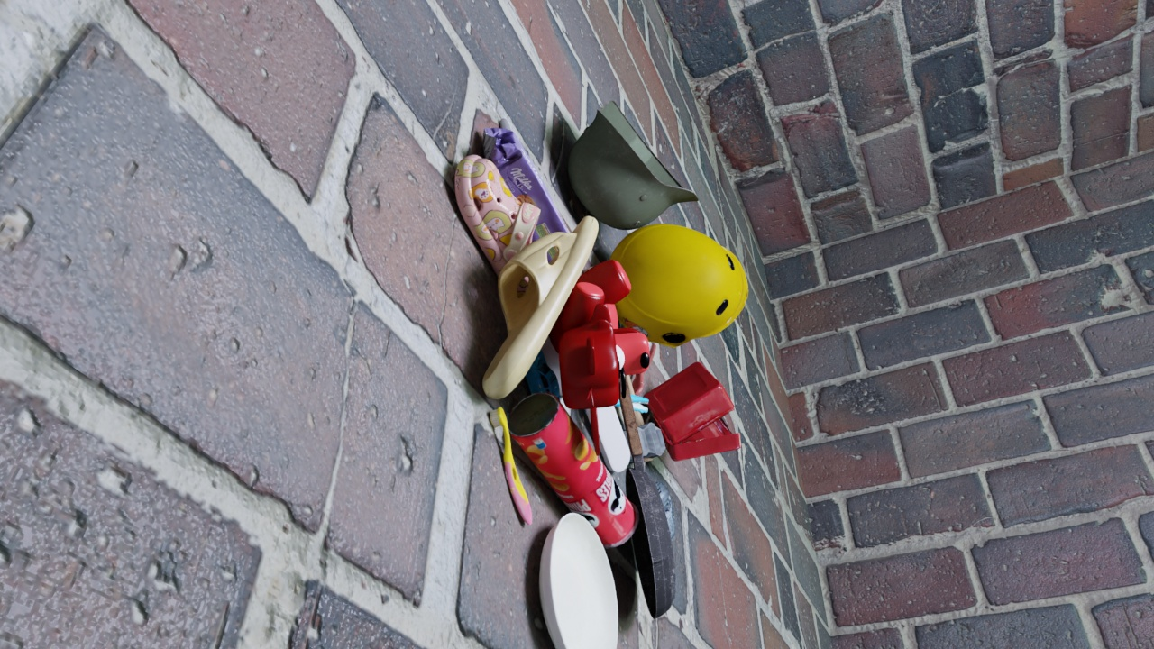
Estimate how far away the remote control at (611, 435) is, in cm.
119.6
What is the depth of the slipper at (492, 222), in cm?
102.0
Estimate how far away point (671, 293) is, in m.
1.308
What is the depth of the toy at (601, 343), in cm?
97.9
